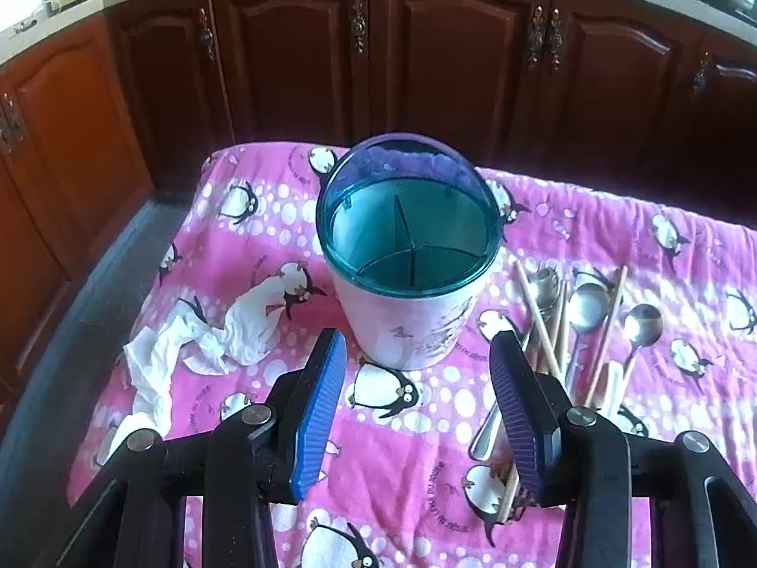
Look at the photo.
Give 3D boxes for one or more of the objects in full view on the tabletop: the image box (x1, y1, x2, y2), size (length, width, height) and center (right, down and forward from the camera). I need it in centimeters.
- teal and white container: [317, 134, 502, 370], [12.2, 11.6, 13.3], [2.2, -1.2, 29.2] cm

